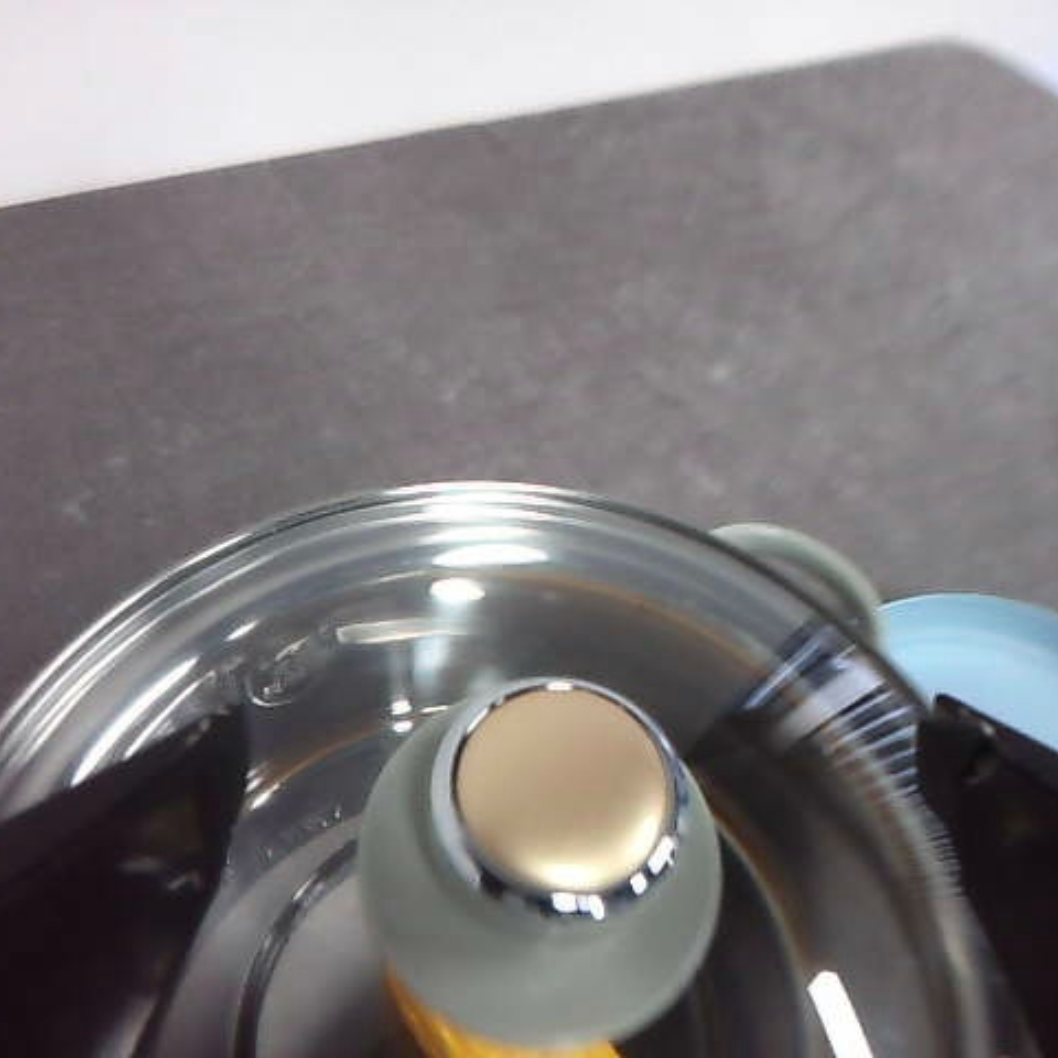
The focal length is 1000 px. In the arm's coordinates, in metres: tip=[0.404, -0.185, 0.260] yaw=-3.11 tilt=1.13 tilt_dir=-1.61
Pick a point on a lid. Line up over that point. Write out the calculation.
Lid: pixel (400, 640)
Spot straight below the gripper: (548, 891)
Error right in the image: about -0.037 m
Error up in the image: about 0.102 m
Image right, in the arm's axes = (cos(yaw), sin(yaw)) = (cos(-3.11), sin(-3.11)) = (-1.000, -0.032)
Image up, in the arm's axes = (-sin(yaw), cos(yaw)) = (0.032, -1.000)
Move = error right * image right + error up * image up = -0.037 * (-1.000, -0.032) + 0.102 * (0.032, -1.000) = (0.040, -0.101) m
Target = tip + move = (0.404, -0.185) + (0.040, -0.101) = (0.444, -0.286) m
Length of the move = sqrt(0.040^2 + (-0.101)^2) = 0.109 m
Lined up to begin with (within 0.02 m)? 0.109 >= 0.02, so no
